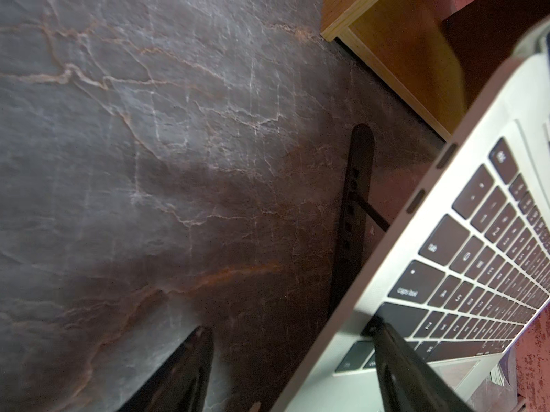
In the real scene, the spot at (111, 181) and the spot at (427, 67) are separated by 35 cm, point to point.
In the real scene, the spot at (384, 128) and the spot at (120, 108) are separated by 23 cm, point to point.
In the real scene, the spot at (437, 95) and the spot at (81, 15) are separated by 35 cm, point to point.
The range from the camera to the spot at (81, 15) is 11 cm.
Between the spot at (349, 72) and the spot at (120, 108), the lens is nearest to the spot at (120, 108).
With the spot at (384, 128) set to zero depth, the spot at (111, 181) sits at -13 cm.
